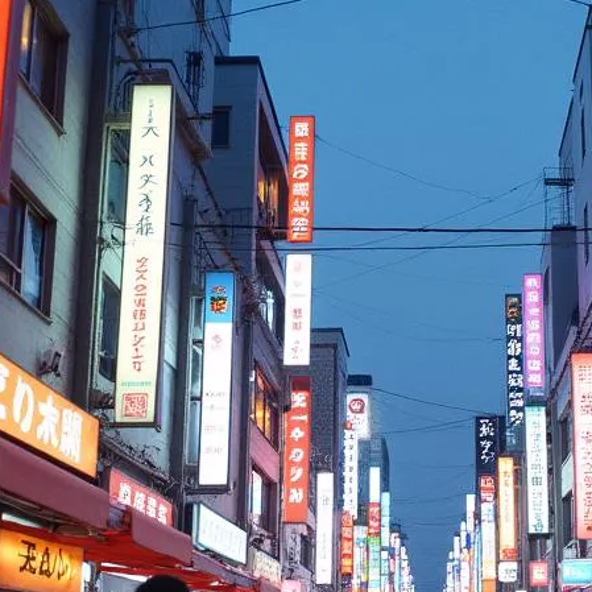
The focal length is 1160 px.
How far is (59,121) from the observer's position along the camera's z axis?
55.8 feet

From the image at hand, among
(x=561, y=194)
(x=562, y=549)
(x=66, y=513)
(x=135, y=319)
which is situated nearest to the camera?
(x=66, y=513)

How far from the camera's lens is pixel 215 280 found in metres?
24.9

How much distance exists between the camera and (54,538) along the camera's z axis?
14.9 meters

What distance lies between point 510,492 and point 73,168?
3985 cm

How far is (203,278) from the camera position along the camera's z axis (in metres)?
25.4

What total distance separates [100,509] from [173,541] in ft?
12.8

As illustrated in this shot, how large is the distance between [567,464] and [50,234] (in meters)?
30.2

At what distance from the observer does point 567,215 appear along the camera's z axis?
5039 centimetres

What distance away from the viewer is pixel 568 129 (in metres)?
47.2

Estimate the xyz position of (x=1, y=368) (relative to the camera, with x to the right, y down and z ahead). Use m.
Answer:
(-3.13, 0.80, 13.03)

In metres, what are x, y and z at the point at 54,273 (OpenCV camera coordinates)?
(-3.31, -0.29, 16.79)

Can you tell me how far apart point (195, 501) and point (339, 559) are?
104 ft

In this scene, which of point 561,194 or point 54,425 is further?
point 561,194

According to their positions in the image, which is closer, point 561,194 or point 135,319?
point 135,319

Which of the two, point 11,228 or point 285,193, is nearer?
point 11,228

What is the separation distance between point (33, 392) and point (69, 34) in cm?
596

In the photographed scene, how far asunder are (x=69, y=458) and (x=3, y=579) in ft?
8.27

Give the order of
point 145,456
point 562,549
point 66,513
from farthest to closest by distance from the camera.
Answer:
point 562,549 > point 145,456 > point 66,513

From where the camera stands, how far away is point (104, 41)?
60.8ft

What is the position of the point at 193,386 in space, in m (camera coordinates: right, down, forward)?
(-2.14, 1.94, 25.04)

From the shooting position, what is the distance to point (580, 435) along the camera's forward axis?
30.3 m

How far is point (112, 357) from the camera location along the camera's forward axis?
64.3 ft
